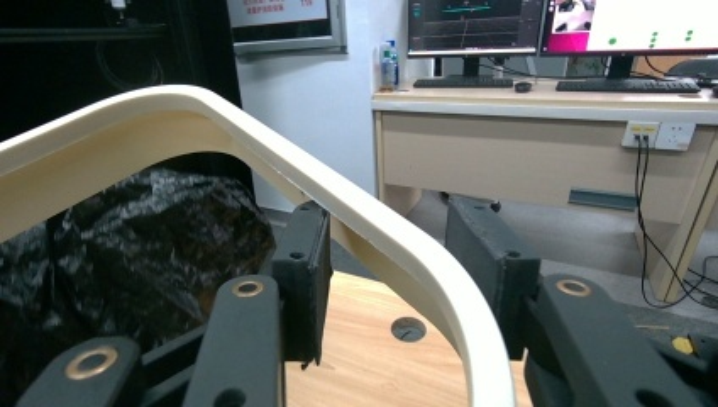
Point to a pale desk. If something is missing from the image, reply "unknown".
(542, 134)
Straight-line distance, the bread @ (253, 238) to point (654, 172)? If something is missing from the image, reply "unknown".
unknown
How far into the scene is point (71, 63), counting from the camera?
130 cm
